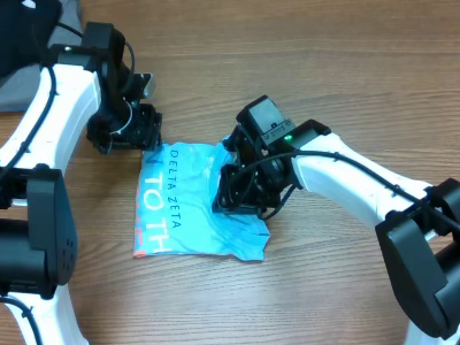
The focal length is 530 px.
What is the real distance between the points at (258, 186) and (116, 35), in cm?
29.9
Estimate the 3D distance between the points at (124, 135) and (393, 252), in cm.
45.7
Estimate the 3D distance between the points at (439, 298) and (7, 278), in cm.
40.8
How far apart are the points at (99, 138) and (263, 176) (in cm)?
25.9
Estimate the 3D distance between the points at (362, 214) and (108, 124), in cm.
38.8
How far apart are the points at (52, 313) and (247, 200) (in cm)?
33.7
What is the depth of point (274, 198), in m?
0.828
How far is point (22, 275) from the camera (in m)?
0.505
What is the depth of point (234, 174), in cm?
80.2
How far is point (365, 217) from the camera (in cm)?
55.0
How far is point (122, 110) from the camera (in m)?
0.758
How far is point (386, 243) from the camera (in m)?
0.477
